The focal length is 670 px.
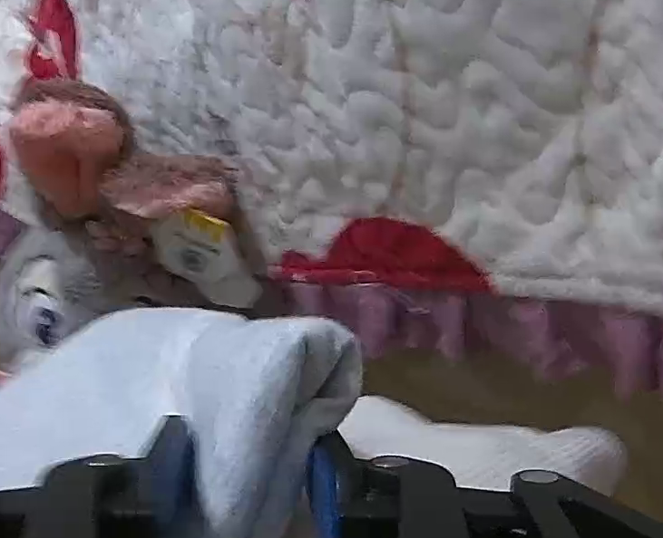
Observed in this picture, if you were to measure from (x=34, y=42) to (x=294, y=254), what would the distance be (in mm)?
450

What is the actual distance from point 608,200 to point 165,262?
0.344 m

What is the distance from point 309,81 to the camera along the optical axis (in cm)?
34.3

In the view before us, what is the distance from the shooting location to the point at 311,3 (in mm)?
316

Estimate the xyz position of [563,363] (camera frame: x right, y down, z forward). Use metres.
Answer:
(0.104, 0.041, 0.287)

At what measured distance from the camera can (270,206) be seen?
42.5 cm

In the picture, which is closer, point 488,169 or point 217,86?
point 488,169

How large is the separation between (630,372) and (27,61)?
0.709 meters

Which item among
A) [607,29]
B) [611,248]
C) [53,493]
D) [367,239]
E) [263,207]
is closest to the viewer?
[53,493]

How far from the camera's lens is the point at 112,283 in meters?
0.531

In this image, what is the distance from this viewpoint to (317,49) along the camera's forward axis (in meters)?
0.327

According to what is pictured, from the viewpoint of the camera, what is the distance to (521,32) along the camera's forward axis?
23.7cm

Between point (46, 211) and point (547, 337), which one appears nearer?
point (547, 337)

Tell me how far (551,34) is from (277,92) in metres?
0.180

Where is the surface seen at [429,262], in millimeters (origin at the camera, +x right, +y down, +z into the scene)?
(50, -3, 339)

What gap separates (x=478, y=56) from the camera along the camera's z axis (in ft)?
0.847

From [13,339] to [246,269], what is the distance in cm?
24.5

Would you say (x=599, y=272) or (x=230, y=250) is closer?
(x=599, y=272)

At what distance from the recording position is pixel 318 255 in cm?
41.2

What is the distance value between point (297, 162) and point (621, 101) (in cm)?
20.6

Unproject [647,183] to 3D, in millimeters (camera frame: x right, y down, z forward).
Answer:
(115, -31, 224)

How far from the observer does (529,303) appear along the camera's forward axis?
0.299 metres

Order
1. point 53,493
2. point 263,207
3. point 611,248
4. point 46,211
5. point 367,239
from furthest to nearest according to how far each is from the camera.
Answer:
point 46,211
point 263,207
point 367,239
point 611,248
point 53,493
